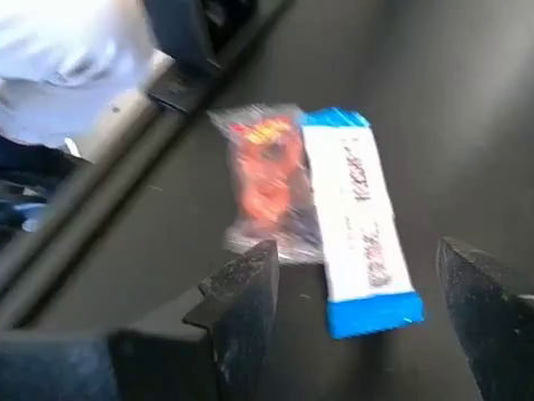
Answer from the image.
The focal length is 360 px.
To slide the blue-and-white bar at (363, 241) horizontally in the image until it touches the red-orange packet at (264, 183), which way does the blue-and-white bar at (363, 241) move, right or left?

left

If this shot were printed on clear film and looked at from the back, would the red-orange packet at (264, 183) appear on the right or left of the blue-and-white bar at (363, 241)?

right

